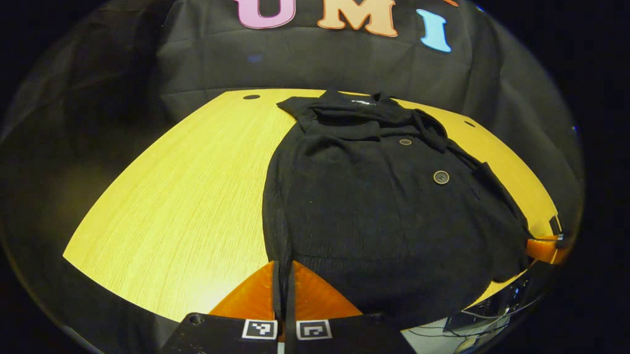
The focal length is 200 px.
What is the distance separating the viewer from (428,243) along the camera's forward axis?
14.6cm

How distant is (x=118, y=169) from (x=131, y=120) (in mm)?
236

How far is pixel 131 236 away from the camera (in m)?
0.119

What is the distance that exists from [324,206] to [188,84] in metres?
0.934

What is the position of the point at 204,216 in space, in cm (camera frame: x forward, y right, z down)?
(16.0, -10.3, 4.2)

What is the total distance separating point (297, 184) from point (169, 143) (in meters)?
0.255

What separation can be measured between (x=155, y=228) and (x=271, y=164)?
15.4 cm

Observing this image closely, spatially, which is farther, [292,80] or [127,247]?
[292,80]

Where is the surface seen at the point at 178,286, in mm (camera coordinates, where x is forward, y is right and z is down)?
(98, -99, 94)

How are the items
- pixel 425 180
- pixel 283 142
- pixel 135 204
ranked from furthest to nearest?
pixel 283 142 > pixel 425 180 > pixel 135 204

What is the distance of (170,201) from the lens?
0.167 metres

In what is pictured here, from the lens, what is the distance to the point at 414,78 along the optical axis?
695mm

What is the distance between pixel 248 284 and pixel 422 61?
3.337 feet

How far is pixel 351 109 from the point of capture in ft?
1.041

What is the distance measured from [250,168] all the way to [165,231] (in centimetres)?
12.9

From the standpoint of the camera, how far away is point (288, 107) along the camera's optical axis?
40.2cm

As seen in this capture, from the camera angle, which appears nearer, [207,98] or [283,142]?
[283,142]

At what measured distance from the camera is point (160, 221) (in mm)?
143

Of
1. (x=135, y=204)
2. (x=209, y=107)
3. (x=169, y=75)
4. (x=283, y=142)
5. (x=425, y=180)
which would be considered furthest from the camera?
(x=169, y=75)

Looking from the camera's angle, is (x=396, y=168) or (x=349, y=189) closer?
(x=349, y=189)

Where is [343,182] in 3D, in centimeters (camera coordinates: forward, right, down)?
(21.0, 3.1, 0.6)

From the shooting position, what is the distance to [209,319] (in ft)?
0.172

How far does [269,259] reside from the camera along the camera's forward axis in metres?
0.134
